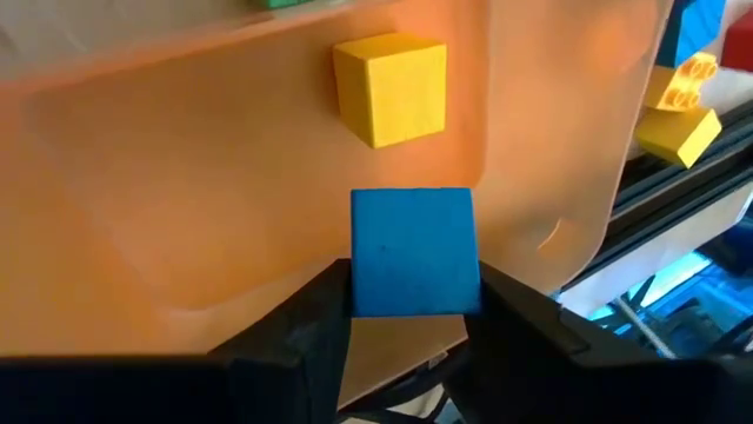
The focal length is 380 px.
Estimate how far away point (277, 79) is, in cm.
13.5
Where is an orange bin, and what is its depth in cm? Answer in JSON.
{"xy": [186, 163], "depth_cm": 13.6}
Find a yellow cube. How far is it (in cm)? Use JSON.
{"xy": [391, 66], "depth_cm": 11.7}
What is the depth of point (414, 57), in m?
0.118
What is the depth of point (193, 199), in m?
0.143
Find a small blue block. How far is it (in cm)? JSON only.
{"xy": [417, 278], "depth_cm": 8.7}
